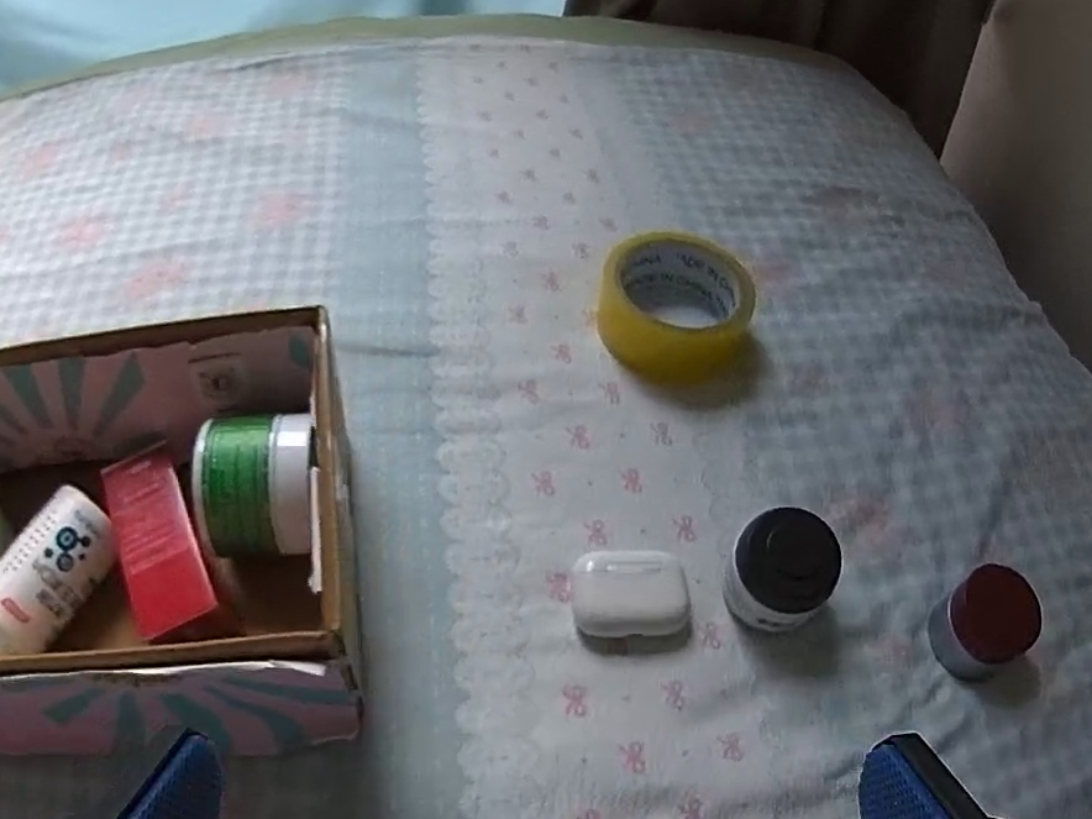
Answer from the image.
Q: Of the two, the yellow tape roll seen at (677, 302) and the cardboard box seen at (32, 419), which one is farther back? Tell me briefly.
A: Farther: the yellow tape roll
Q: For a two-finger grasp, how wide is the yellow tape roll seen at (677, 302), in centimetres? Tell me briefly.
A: Best guess: 9.3 cm.
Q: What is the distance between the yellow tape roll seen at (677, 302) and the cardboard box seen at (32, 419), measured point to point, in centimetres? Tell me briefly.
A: About 41.0 cm apart.
